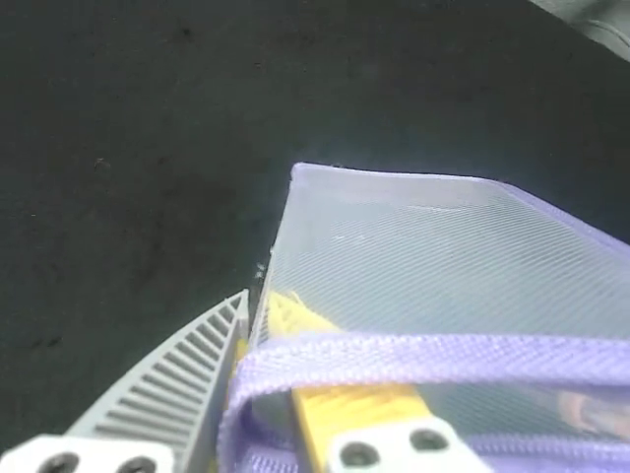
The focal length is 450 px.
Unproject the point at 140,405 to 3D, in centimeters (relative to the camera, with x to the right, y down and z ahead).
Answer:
(-3.2, 3.5, 8.9)

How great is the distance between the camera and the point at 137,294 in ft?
0.835

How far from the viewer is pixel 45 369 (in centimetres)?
24.7

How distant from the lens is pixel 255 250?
26.1 centimetres

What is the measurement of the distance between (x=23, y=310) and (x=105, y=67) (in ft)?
0.492

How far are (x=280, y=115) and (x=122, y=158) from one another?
9.7cm

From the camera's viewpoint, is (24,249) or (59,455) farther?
(24,249)

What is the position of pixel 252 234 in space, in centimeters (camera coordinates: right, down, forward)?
(-3.0, 0.2, 26.2)

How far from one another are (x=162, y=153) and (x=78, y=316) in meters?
0.104

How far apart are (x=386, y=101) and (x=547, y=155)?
10.4 cm

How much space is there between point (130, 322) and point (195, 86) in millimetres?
145

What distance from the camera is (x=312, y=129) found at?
0.273m

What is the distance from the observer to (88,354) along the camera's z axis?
0.816ft

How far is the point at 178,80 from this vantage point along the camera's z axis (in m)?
0.274

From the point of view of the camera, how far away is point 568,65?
0.939 feet

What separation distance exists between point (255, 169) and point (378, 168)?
74mm

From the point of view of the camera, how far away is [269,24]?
28.2 centimetres

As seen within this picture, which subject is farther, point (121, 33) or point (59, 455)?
point (121, 33)

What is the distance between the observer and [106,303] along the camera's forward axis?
25.3 cm

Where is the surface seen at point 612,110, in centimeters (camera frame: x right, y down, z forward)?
(19.5, -7.5, 28.3)
